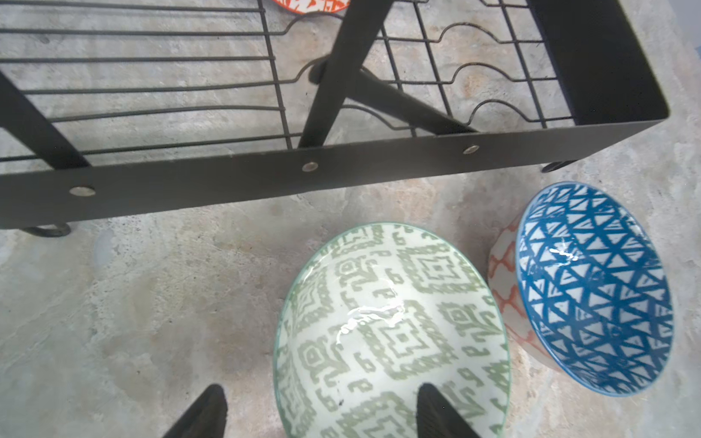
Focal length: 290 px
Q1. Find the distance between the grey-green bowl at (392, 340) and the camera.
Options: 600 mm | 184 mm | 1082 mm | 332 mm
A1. 184 mm

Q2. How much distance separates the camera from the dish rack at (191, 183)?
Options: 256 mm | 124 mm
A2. 124 mm

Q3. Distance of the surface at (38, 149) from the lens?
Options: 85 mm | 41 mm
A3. 85 mm

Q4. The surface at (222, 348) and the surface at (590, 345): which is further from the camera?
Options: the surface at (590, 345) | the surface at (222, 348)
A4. the surface at (590, 345)

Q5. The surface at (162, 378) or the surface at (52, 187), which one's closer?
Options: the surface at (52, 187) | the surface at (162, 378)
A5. the surface at (52, 187)

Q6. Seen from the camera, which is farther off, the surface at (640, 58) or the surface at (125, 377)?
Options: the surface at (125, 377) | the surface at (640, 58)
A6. the surface at (640, 58)

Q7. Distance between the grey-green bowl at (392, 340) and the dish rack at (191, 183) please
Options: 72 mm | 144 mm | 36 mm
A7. 144 mm

